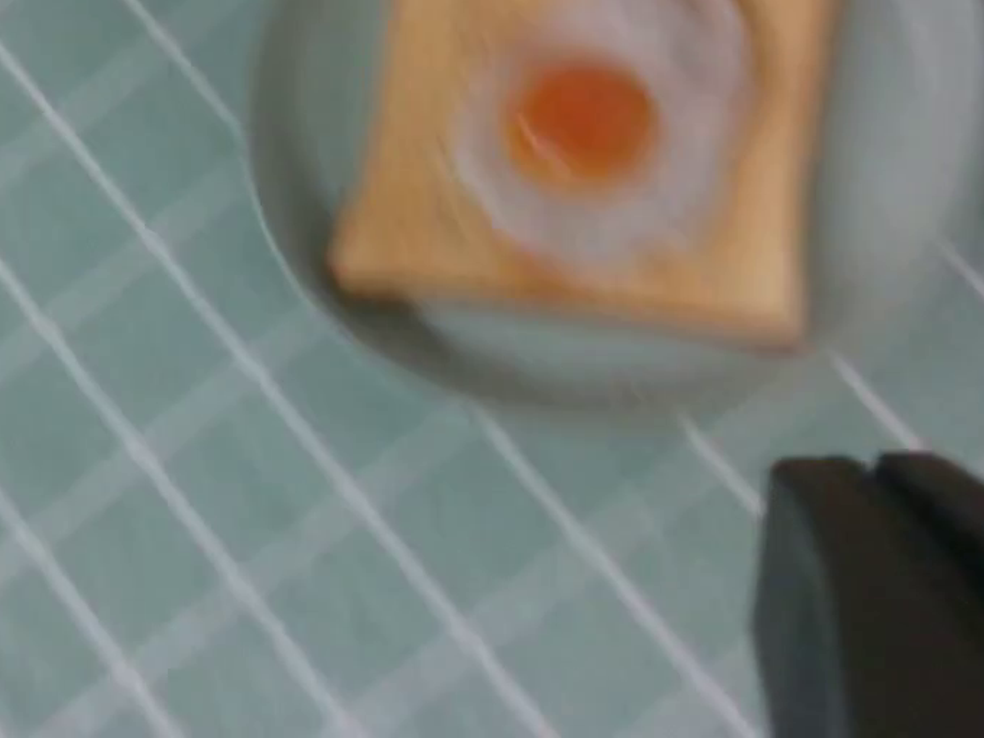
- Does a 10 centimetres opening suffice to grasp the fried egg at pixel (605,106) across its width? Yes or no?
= yes
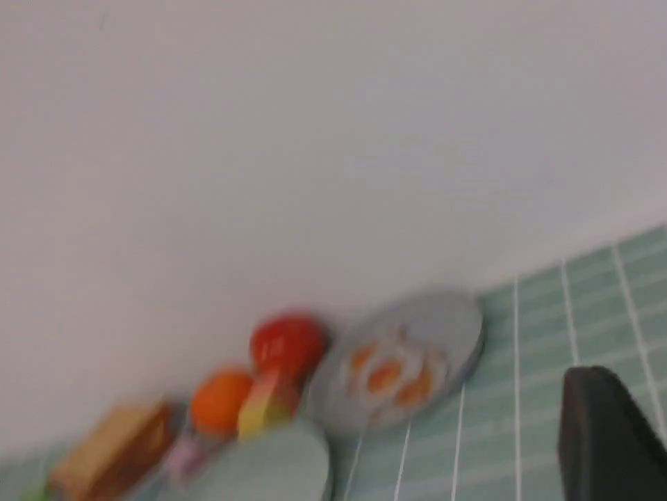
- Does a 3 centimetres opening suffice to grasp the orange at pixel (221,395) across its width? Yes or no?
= no
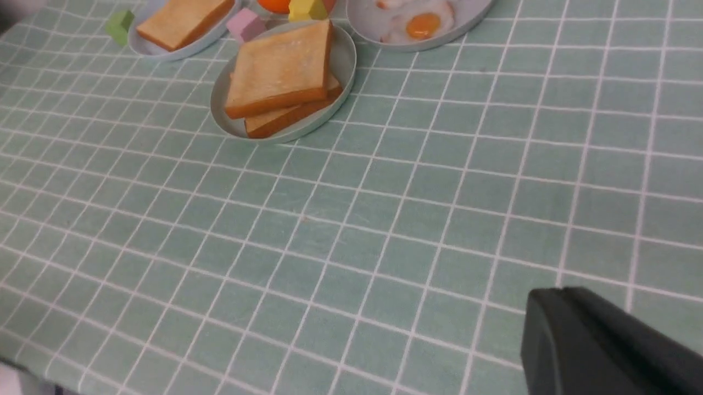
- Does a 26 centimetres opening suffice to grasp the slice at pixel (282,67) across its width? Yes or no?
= yes
